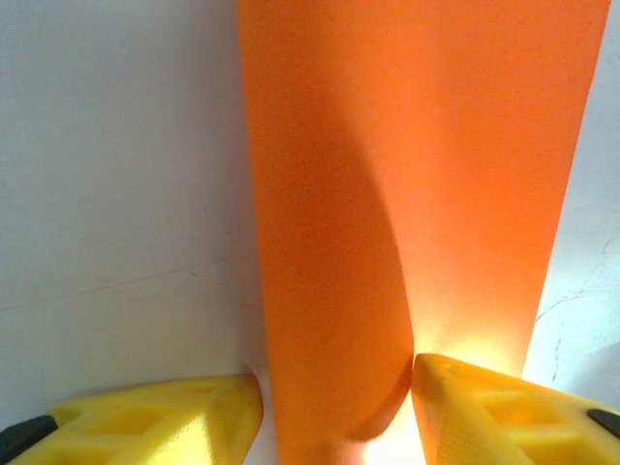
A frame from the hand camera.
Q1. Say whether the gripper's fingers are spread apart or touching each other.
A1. Spread apart

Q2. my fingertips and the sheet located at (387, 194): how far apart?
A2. Close to 4.8 centimetres.

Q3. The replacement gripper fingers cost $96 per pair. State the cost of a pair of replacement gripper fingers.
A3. A pair of replacement gripper fingers costs $96.

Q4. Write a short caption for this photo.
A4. Yellow gripper over an orange strip

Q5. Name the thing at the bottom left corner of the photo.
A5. A yellow gripper finger

